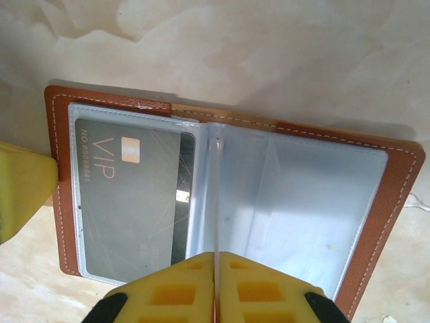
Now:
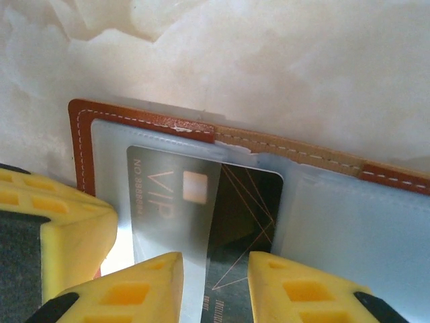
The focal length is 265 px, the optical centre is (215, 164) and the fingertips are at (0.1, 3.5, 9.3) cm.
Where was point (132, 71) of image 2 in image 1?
[115, 64]
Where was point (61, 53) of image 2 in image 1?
[48, 47]
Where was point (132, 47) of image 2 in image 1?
[116, 45]
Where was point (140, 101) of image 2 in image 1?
[119, 88]
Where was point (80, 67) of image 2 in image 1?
[66, 60]
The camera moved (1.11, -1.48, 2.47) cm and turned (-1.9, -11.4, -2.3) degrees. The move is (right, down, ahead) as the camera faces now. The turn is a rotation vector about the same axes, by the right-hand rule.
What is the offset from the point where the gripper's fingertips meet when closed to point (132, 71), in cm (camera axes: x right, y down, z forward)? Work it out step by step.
Same point in image 1: (115, 64)
Lens distortion: small
With the camera's turn undone = (115, 64) rotated by (1.9, 11.4, 2.3) degrees = (175, 56)
Parallax in x = 175 - 132 = 43 px
Pixels from centre = 175 - 215 = -40 px
Depth = (focal length × move right - pixels from centre × move ahead) / parallax = (265 × 1.11 - (-40) × 2.47) / 43 = (294.15 - (-98.8)) / 43 = 392.95 / 43 = 9.1 cm
Right of the camera = (x - centre x) × depth / focal length = (132 - 215) × 9.1 / 265 = -2.9 cm
Down from the camera = (y - centre y) × depth / focal length = (71 - 164) × 9.1 / 265 = -3.2 cm
Offset = (right, down, depth) - fingertips = (-2.9, -3.2, 9.1) - (0.1, 3.5, 9.3) = (-3.0, -6.7, -0.2) cm
Would the fingertips close on that exact spot? no
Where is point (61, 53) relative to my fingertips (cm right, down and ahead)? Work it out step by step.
Same point in image 1: (48, 47)
Lens distortion: small
With the camera's turn undone = (48, 47) rotated by (1.9, 11.4, 2.3) degrees = (117, 43)
Parallax in x = 117 - 61 = 56 px
Pixels from centre = 117 - 215 = -98 px
Depth = (focal length × move right - pixels from centre × move ahead) / parallax = (265 × 1.11 - (-98) × 2.47) / 56 = (294.15 - (-242.06)) / 56 = 536.21 / 56 = 9.6 cm
Right of the camera = (x - centre x) × depth / focal length = (61 - 215) × 9.6 / 265 = -5.6 cm
Down from the camera = (y - centre y) × depth / focal length = (53 - 164) × 9.6 / 265 = -4.0 cm
Offset = (right, down, depth) - fingertips = (-5.6, -4.0, 9.6) - (0.1, 3.5, 9.3) = (-5.7, -7.5, 0.3) cm
Would the fingertips close on that exact spot? no
